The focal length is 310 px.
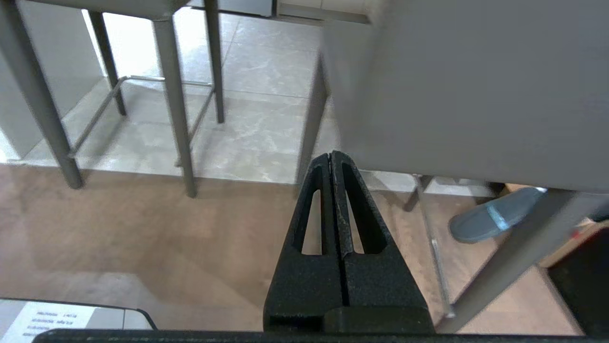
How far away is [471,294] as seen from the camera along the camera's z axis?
0.635 meters

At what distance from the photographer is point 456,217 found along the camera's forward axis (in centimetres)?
105.7

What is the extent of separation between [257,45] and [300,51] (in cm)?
27.6

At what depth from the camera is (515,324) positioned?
0.834 m

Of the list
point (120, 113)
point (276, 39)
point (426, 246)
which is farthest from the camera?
point (276, 39)

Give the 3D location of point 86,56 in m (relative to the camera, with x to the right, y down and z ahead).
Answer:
(-0.946, -0.487, 1.294)

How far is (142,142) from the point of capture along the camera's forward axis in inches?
44.88

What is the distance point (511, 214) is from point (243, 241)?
2.681 feet

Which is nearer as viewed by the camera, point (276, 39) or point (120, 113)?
point (120, 113)

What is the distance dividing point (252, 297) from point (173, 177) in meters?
0.507

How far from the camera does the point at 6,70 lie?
3.008ft

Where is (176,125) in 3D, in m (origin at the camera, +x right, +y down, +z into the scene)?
(-0.350, -0.121, 0.813)

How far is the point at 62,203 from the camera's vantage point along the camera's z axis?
90.4 cm

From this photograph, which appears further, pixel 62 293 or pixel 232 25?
pixel 232 25

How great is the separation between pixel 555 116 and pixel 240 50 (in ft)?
5.970

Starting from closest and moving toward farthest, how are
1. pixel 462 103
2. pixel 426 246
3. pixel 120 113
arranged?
pixel 462 103 → pixel 426 246 → pixel 120 113

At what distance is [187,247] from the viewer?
2.831 ft

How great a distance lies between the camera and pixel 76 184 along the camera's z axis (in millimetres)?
932

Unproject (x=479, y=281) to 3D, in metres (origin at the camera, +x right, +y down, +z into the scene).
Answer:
(0.344, 0.221, 0.610)

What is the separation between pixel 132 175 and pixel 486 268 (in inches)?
41.14

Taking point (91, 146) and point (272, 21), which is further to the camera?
point (272, 21)

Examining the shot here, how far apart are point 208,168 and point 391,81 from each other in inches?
36.13

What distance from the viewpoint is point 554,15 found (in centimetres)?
25.5
